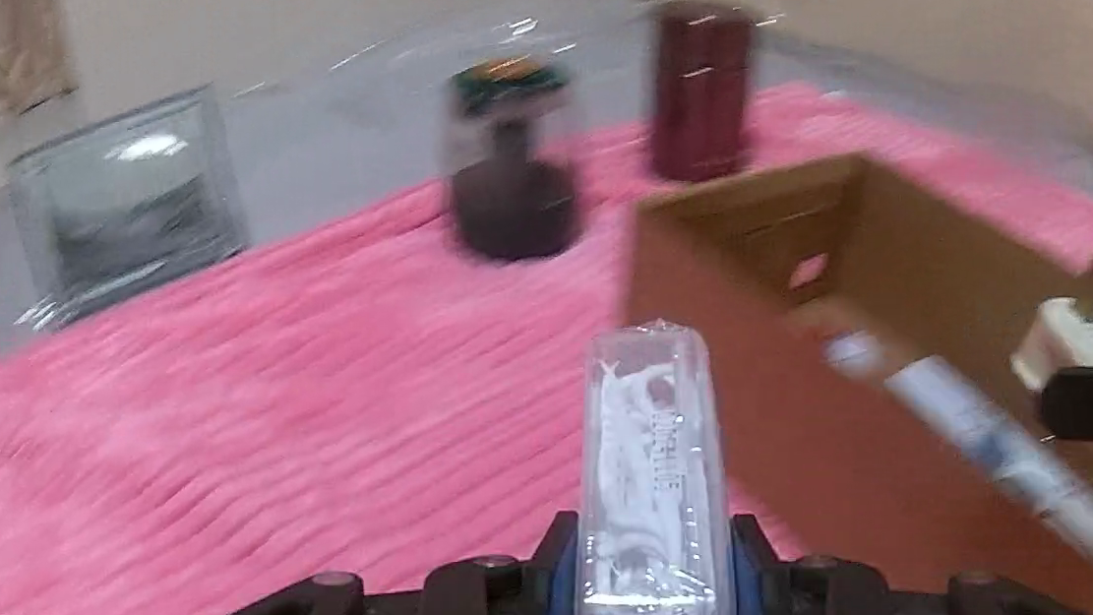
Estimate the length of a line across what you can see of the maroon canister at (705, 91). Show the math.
Real size ≈ 9.6 cm
Opposite edges: (653, 89), (746, 94)
Apparent size = √((746 − 653)² + (94 − 89)²) = 93 px
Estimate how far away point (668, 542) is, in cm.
13.5
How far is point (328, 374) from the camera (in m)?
0.480
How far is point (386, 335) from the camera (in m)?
0.518
